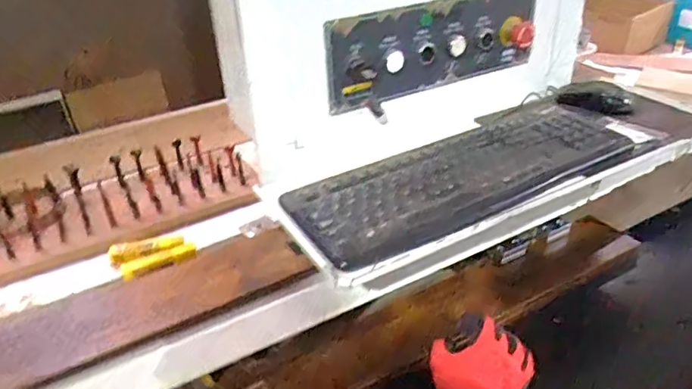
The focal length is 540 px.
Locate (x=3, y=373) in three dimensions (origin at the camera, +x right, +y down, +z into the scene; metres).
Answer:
(-0.354, 0.185, 0.559)

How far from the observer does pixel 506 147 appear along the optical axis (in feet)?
2.262

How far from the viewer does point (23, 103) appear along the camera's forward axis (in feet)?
7.014

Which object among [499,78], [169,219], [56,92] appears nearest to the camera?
[169,219]

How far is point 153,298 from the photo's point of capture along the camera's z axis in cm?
60.2

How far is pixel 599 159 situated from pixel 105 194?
0.674m

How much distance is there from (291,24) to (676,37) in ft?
3.453

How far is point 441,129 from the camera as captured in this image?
2.937 feet

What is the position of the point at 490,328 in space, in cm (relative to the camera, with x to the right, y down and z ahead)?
(17.3, 16.1, 65.1)

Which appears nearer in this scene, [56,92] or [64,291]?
[64,291]

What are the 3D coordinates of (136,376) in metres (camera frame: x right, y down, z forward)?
(-0.217, 0.189, 0.561)

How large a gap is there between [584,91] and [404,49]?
11.30 inches

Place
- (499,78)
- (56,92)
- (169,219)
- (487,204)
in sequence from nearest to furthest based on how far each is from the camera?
(487,204) → (169,219) → (499,78) → (56,92)

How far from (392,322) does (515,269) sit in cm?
20.8

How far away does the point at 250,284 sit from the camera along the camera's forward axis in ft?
1.984

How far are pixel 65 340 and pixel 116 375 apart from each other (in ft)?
0.262

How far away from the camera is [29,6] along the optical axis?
1997 mm

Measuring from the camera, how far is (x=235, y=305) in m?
0.594

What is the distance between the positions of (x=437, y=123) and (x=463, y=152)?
213mm

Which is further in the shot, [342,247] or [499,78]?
[499,78]

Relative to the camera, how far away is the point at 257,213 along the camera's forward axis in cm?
75.2

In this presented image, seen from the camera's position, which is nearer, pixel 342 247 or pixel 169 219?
pixel 342 247

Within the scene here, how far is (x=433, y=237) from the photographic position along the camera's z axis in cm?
55.4
